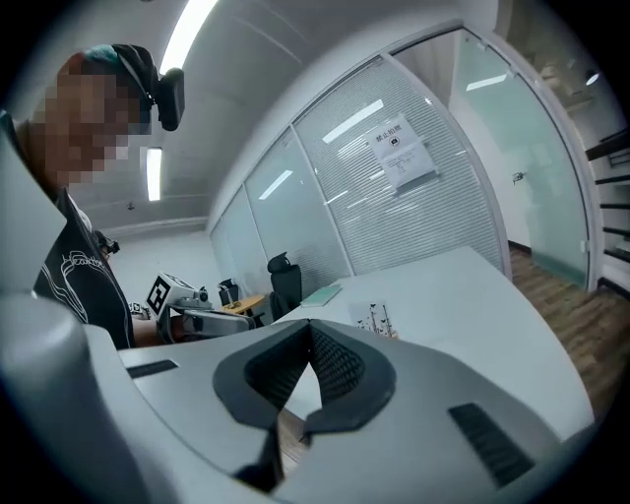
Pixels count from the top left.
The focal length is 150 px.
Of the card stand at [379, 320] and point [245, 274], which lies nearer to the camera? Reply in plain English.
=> The closer one is the card stand at [379, 320].
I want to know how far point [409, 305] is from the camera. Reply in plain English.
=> 457 mm from the camera.
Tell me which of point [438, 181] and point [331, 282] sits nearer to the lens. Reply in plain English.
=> Closer: point [438, 181]
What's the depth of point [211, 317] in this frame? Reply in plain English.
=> Its depth is about 173 mm.
